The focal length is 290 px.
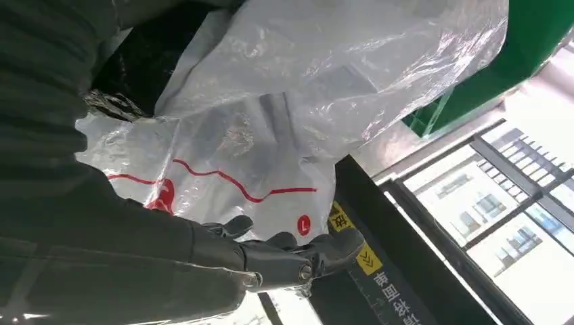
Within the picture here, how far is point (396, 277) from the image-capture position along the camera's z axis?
29.6cm

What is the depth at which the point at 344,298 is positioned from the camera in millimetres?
292

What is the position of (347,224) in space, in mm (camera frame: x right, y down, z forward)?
(68, 68, 333)

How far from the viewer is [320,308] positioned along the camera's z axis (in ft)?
0.953

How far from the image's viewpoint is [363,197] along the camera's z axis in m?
0.350

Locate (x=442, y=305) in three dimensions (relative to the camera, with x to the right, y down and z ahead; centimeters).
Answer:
(14.8, 13.4, 27.6)

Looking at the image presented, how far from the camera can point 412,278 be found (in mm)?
293

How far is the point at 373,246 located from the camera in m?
0.316

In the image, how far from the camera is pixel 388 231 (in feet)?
1.063

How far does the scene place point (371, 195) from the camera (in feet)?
1.152

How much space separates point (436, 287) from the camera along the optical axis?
0.939 feet

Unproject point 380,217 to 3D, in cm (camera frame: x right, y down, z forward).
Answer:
(10.6, 6.1, 33.4)
